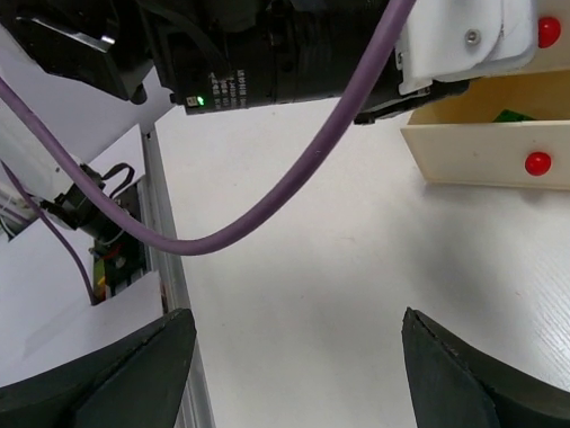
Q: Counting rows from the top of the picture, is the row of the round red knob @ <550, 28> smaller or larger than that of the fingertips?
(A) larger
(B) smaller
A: B
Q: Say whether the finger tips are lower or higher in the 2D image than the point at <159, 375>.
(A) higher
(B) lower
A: A
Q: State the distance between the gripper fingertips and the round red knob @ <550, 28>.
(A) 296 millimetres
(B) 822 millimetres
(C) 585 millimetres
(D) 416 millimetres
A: A
